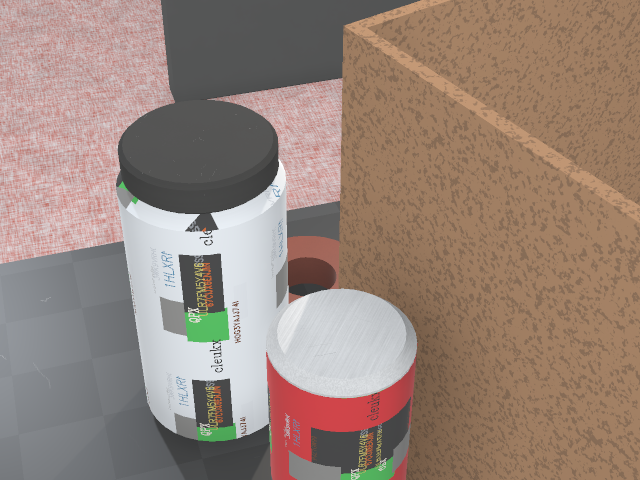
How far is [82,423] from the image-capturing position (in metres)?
0.506

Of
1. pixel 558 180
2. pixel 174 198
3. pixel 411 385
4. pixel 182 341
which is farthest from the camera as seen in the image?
pixel 182 341

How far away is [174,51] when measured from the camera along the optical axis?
2.290 metres

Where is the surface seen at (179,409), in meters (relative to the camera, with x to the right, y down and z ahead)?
(-0.065, 0.078, 0.481)

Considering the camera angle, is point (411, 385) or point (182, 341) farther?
point (182, 341)

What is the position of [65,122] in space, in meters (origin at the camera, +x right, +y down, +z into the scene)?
(-0.563, -0.260, 2.315)

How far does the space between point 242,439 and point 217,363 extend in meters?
0.058

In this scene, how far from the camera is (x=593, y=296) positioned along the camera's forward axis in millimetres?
299

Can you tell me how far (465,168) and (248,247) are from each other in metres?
0.125

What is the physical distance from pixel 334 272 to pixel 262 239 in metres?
0.144

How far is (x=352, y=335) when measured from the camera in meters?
0.363

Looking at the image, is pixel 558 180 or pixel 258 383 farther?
pixel 258 383

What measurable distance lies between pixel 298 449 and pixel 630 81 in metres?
0.227

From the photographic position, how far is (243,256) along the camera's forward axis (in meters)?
0.426

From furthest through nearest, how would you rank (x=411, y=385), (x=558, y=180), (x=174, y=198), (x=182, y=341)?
(x=182, y=341) → (x=174, y=198) → (x=411, y=385) → (x=558, y=180)

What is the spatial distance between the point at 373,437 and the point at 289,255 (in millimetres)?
224

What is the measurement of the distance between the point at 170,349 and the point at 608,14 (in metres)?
0.233

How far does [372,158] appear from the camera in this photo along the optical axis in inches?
14.68

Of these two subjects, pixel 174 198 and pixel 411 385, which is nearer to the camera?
pixel 411 385

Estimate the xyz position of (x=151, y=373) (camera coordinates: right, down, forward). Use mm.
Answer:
(-77, 61, 480)

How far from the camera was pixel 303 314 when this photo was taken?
14.60 inches

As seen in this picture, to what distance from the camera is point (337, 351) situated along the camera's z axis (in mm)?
357

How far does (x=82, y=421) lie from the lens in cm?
50.7
